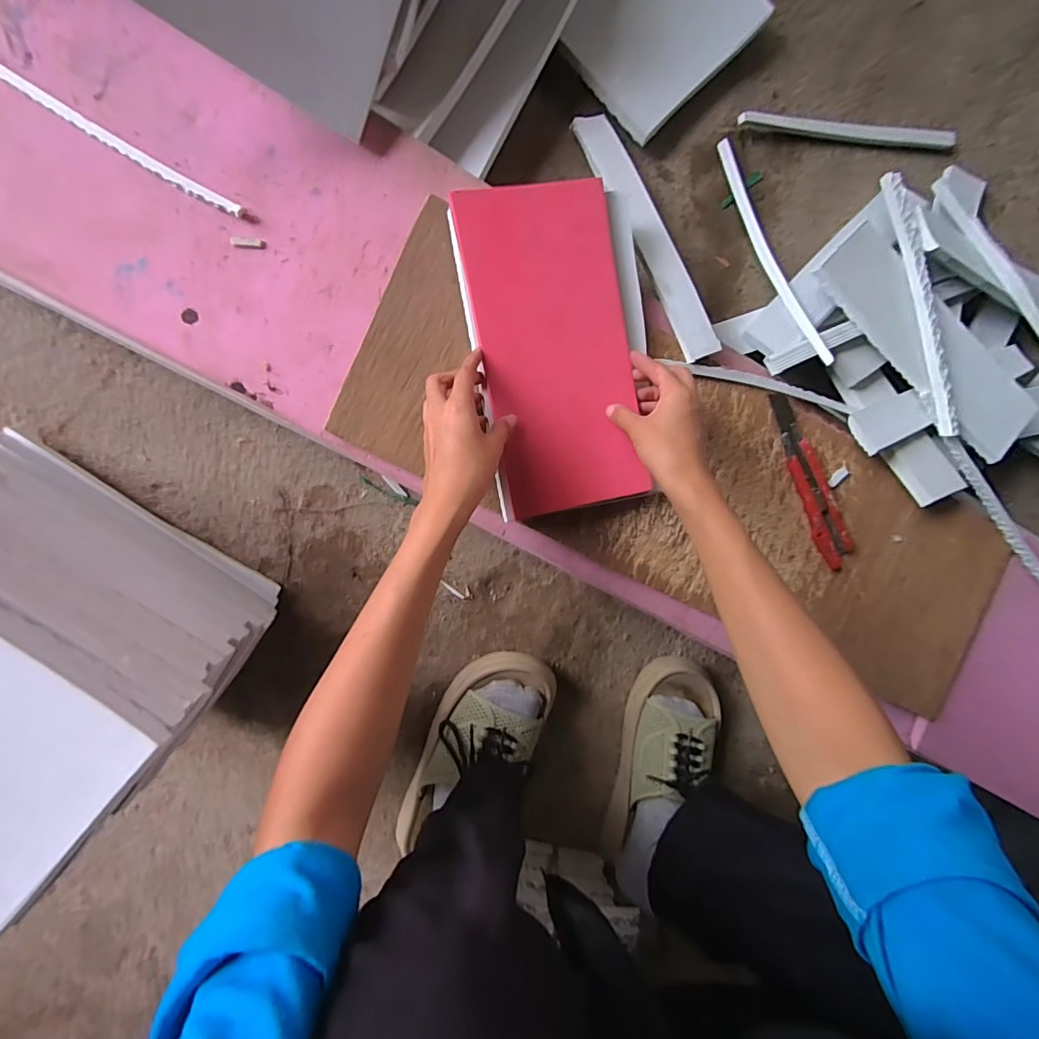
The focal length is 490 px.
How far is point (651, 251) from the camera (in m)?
0.469
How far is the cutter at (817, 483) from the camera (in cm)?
49.3
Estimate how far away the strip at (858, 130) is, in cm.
53.7
